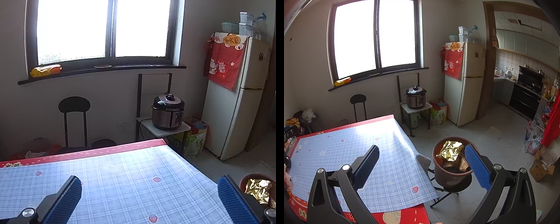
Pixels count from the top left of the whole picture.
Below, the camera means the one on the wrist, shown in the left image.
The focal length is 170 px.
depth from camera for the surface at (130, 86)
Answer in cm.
155.5cm

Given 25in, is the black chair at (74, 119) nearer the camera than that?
No

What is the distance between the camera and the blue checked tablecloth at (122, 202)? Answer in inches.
18.2in

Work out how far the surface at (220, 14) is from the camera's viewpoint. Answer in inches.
63.9in

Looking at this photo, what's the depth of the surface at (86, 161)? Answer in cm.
62.9cm

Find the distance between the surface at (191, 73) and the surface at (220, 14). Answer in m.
0.852m

